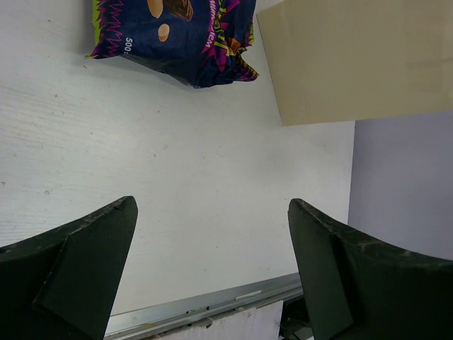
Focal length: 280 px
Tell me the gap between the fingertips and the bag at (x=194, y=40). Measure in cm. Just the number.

22.9

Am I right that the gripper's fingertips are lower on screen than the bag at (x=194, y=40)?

yes

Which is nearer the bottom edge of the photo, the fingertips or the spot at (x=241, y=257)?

the spot at (x=241, y=257)

